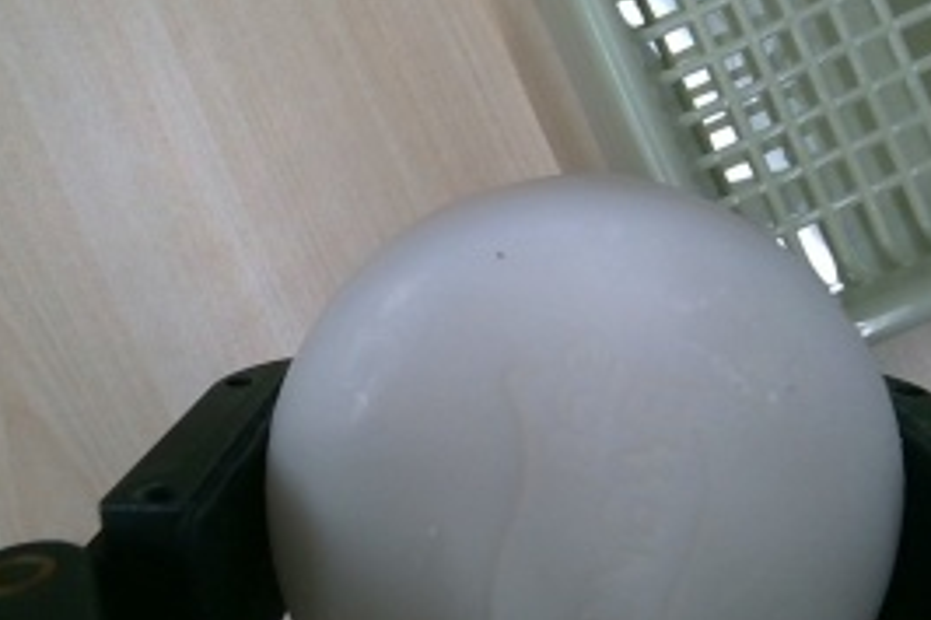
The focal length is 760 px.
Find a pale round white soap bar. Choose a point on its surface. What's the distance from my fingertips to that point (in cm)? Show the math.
Where the fingertips would meet: at (545, 394), depth ≈ 11.2 cm
Pale round white soap bar: at (586, 474), depth ≈ 6.8 cm
Forward = object depth − fingertip depth = 6.8 − 11.2 = -4.4 cm
Right of the fingertips ≈ 0.0 cm
Down from the fingertips ≈ 0.5 cm
Total distance = √(forward² + right² + down²) = √((-4.4)² + 0.0² + 0.5²) = 4.4 cm
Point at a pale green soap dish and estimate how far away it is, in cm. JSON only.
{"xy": [855, 78], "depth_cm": 16.0}
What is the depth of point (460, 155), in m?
0.18
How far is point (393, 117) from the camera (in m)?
0.18
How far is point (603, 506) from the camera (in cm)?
6.8
